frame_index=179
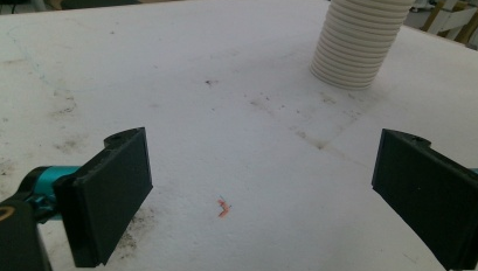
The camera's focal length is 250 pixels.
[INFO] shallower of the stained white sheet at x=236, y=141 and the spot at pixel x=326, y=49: The stained white sheet at x=236, y=141.
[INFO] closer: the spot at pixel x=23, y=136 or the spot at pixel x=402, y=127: The spot at pixel x=23, y=136.
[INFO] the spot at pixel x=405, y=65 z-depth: 14.2 in.
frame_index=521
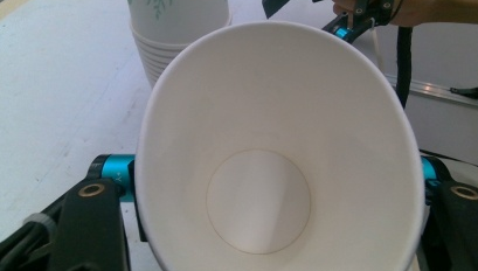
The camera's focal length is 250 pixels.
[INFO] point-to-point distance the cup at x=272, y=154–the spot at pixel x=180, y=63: 3.2 in.
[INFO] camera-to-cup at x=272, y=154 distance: 5.8 in.
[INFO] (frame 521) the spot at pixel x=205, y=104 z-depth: 3.9 in.
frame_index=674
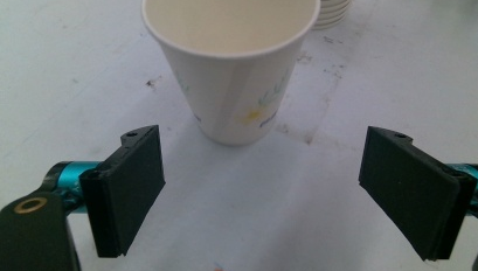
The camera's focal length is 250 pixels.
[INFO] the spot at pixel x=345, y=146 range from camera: 6.3 in.
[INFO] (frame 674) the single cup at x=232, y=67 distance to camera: 3.6 in.
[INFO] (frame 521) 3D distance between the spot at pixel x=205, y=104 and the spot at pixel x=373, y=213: 2.7 in.
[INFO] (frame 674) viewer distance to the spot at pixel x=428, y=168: 2.8 in.
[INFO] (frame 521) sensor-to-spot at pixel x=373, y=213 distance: 3.1 in.
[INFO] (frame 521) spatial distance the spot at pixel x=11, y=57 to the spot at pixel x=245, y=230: 14.1 in.
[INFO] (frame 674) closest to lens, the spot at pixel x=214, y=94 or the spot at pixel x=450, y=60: The spot at pixel x=214, y=94.
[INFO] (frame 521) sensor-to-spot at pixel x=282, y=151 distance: 5.7 in.
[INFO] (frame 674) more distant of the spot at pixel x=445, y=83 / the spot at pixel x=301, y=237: The spot at pixel x=445, y=83.
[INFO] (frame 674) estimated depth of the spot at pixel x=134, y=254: 5.0 in.
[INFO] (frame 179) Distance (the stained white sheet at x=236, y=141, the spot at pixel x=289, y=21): 13.6 in.
